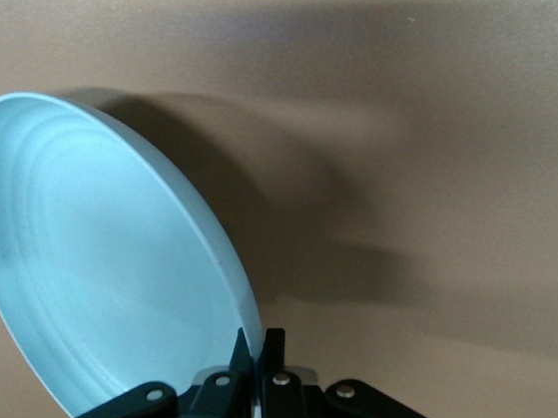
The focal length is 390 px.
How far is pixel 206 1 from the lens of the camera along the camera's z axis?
0.507ft

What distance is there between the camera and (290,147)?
0.17 m

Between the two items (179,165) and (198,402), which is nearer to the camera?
(198,402)

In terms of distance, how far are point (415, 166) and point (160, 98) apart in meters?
0.12

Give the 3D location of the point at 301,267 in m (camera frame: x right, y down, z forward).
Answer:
(0.012, 0.030, 0.195)

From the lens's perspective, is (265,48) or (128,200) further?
(128,200)

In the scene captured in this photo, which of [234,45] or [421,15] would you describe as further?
[234,45]

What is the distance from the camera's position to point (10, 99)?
158mm

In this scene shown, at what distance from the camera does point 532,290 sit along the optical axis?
0.16 meters

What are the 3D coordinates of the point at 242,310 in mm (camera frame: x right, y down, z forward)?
(-13, 36, 137)

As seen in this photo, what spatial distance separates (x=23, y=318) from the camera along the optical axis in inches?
8.78

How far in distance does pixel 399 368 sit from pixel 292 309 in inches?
2.51

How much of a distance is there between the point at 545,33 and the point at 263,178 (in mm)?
118

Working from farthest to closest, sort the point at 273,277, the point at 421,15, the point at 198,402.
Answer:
the point at 273,277 > the point at 421,15 > the point at 198,402

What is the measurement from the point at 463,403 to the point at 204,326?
0.457 feet

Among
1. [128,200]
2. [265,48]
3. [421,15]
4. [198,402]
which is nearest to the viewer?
[198,402]

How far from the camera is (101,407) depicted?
106 mm

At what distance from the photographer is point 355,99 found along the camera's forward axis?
151 mm

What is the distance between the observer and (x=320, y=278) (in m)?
0.19

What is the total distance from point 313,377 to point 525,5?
195mm

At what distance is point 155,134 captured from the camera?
190 mm

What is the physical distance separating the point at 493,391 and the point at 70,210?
230 mm

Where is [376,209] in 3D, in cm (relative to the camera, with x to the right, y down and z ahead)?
(4.3, 0.0, 16.8)
